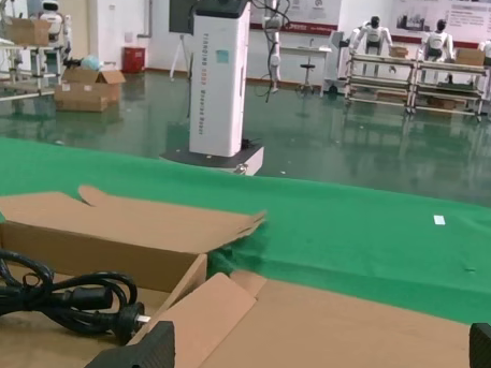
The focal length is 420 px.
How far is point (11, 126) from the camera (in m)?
3.82
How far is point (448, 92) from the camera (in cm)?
591.4
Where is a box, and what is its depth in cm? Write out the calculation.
Pixel: (465, 56)
Endpoints: (457, 55), (483, 59)
Size in pixels = sqrt((483 - 457)^2 + (59 - 55)^2) = 26 px
Physical size: about 35.3 cm
Depth = focal length * physical size / size in pixels = 420 * 35.3 / 26 = 570.2 cm
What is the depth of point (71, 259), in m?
0.47
